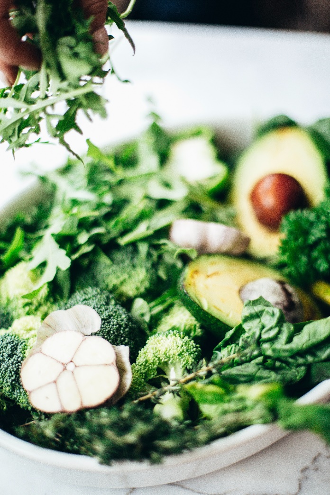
80 mm wide hole, the broccoli stalk near (169,364) pass or not
Yes or no? yes
Depth of the broccoli stalk near (169,364) from the viewer in millimeters? 329
distance from the broccoli floret near (112,319) to the arugula leaf near (48,258) in millimeters? 64
What is the distance between the camera and the sliced avocado near (224,288) in millimeters? 365
What is the depth value of the broccoli floret near (112,319) in millimeters? 338
